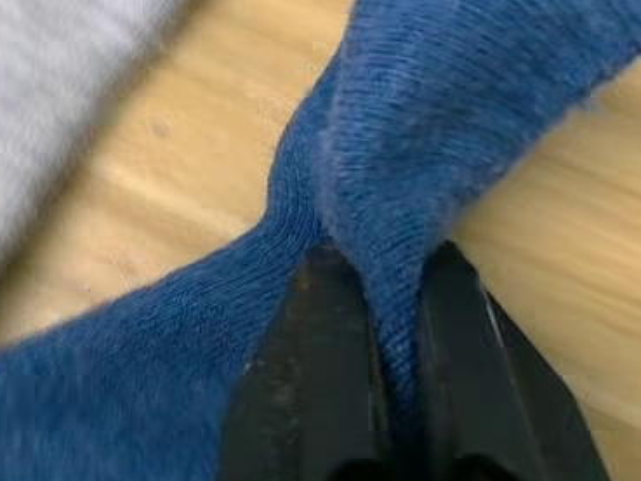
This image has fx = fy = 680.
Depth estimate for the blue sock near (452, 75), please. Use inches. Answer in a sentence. The camera's distance to the blue sock near (452, 75) comes out to 2.9 inches.
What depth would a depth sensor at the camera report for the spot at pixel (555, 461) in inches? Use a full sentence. The camera is separated from the spot at pixel (555, 461) by 2.5 inches.
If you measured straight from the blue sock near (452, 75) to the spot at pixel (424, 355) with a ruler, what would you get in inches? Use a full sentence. The spot at pixel (424, 355) lies at a distance from the blue sock near (452, 75) of about 1.2 inches.
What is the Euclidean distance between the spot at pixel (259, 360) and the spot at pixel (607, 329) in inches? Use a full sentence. The vector from the spot at pixel (259, 360) to the spot at pixel (607, 329) has a length of 3.2 inches.
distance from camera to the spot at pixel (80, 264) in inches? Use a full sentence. From where the picture was taken, the spot at pixel (80, 264) is about 4.8 inches away.
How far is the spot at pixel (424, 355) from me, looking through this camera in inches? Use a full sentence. Along the camera's viewing axis, the spot at pixel (424, 355) is 2.7 inches out.
